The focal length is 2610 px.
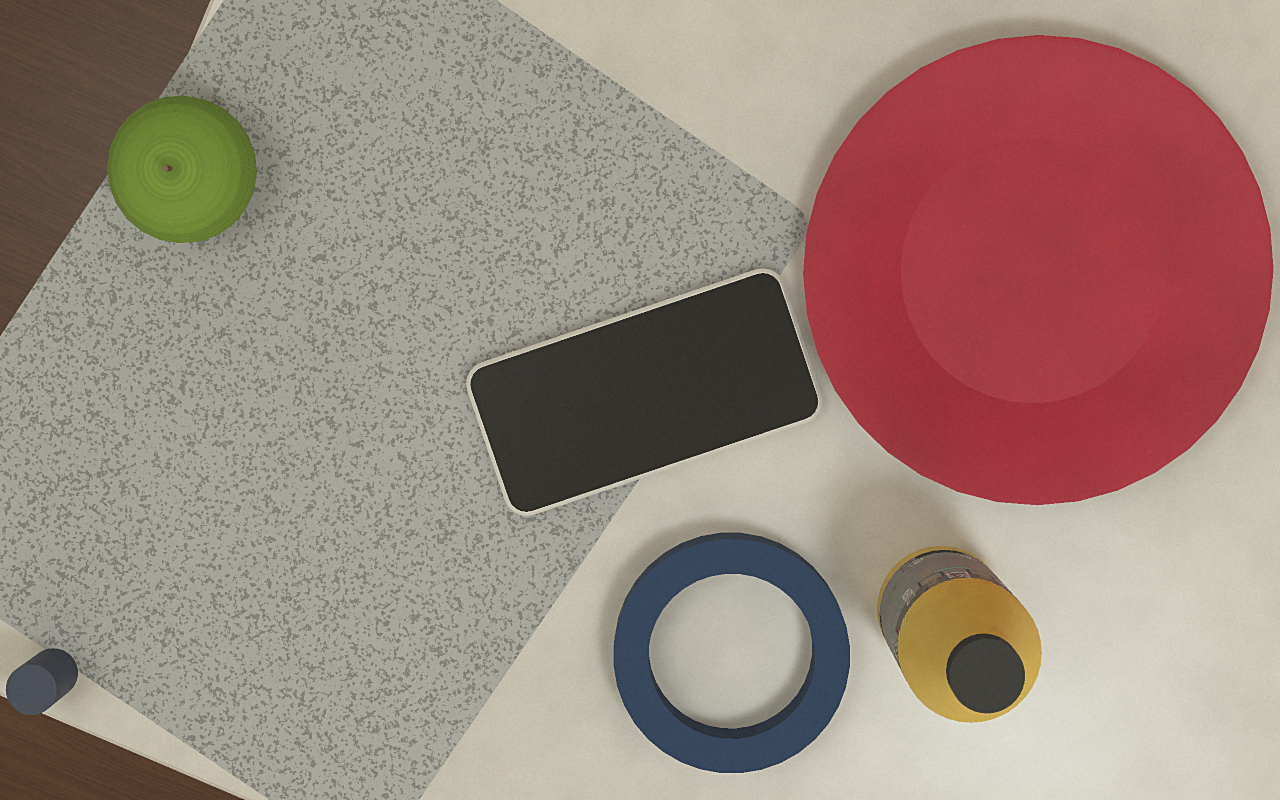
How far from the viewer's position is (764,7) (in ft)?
3.905

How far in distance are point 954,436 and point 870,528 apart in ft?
0.193

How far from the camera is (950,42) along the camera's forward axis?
119.1 centimetres

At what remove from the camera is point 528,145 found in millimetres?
1195

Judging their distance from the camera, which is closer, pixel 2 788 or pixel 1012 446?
pixel 1012 446

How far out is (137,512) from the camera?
1.209 m

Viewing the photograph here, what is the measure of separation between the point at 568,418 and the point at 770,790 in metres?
0.198

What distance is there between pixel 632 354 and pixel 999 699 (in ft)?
0.841

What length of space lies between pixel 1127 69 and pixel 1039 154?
55mm

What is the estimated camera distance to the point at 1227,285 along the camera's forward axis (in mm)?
1184

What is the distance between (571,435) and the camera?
1197 mm

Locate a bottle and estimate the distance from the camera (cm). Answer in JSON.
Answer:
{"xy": [958, 634], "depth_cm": 105.8}

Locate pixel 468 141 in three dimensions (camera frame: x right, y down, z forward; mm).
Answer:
(-79, -118, 1195)

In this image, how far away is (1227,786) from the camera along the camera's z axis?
1.215 m

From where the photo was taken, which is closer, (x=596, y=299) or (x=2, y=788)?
(x=596, y=299)

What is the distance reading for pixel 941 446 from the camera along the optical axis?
118.9 cm

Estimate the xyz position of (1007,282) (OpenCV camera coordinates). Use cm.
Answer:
(16.8, -5.4, 119.4)

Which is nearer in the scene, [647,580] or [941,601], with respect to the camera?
[941,601]

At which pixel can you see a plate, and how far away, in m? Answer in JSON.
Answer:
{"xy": [1038, 270], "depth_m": 1.193}
